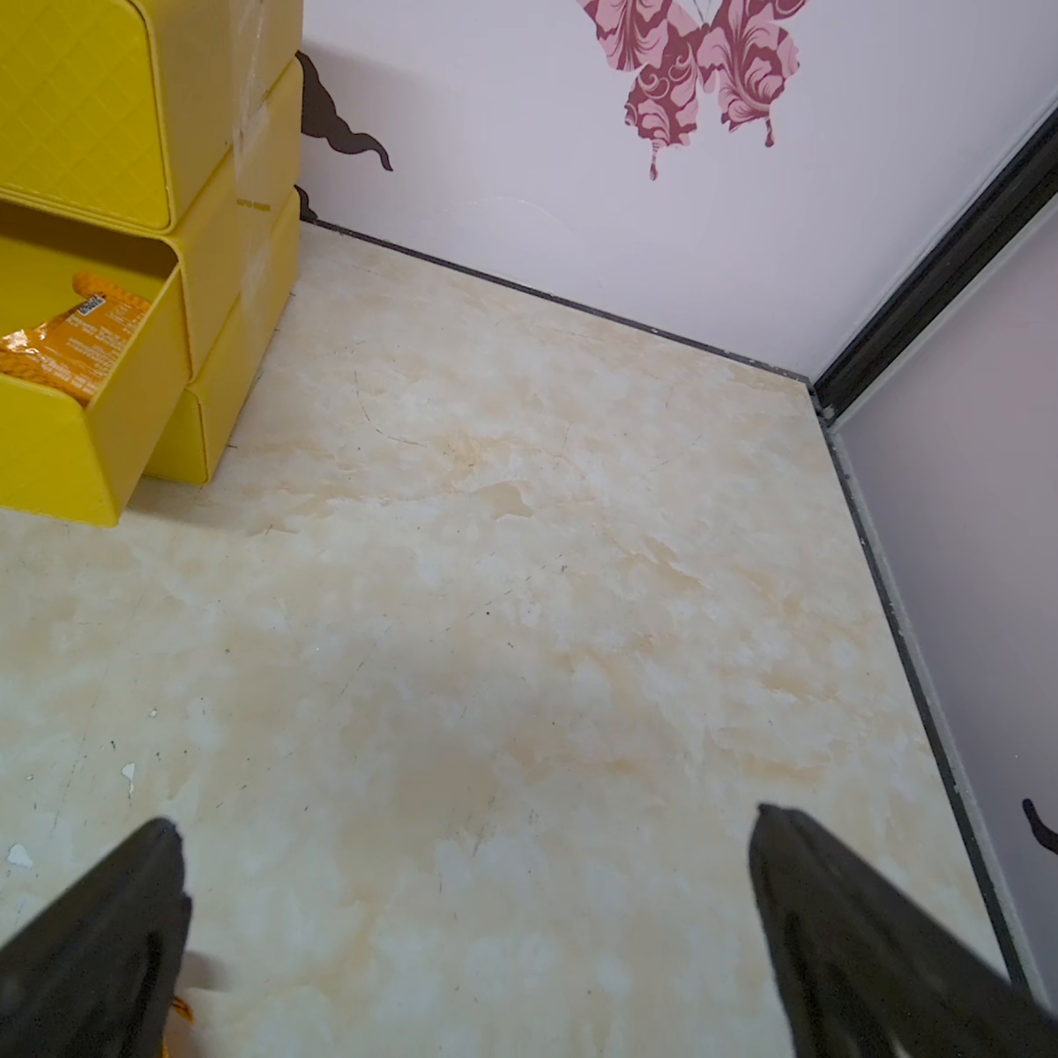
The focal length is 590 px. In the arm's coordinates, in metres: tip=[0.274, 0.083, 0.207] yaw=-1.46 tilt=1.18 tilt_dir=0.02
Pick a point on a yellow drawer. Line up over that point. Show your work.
Yellow drawer: pixel (207, 409)
Where the gripper would land: (365, 970)
Offset right in the image ≈ -0.117 m
Offset up in the image ≈ 0.216 m
Image right, in the arm's axes = (cos(yaw), sin(yaw)) = (cos(-1.46), sin(-1.46)) = (0.111, -0.994)
Image up, in the arm's axes = (-sin(yaw), cos(yaw)) = (0.994, 0.111)
Move = offset right * image right + offset up * image up = -0.117 * (0.111, -0.994) + 0.216 * (0.994, 0.111) = (0.202, 0.140) m
New position = tip + move = (0.274, 0.083) + (0.202, 0.140) = (0.476, 0.223) m
Length of the move = sqrt(0.202^2 + 0.140^2) = 0.246 m
Lined up before moving (within 0.02 m)? 0.246 >= 0.02, so no
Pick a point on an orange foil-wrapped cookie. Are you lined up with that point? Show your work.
Orange foil-wrapped cookie: pixel (61, 354)
Where the gripper would land: (365, 970)
Offset right in the image ≈ -0.166 m
Offset up in the image ≈ 0.190 m
Image right, in the arm's axes = (cos(yaw), sin(yaw)) = (cos(-1.46), sin(-1.46)) = (0.111, -0.994)
Image up, in the arm's axes = (-sin(yaw), cos(yaw)) = (0.994, 0.111)
Move = offset right * image right + offset up * image up = -0.166 * (0.111, -0.994) + 0.190 * (0.994, 0.111) = (0.170, 0.186) m
New position = tip + move = (0.274, 0.083) + (0.170, 0.186) = (0.444, 0.269) m
Length of the move = sqrt(0.170^2 + 0.186^2) = 0.252 m
Lined up (within 0.02 m)? 0.252 >= 0.02, so no
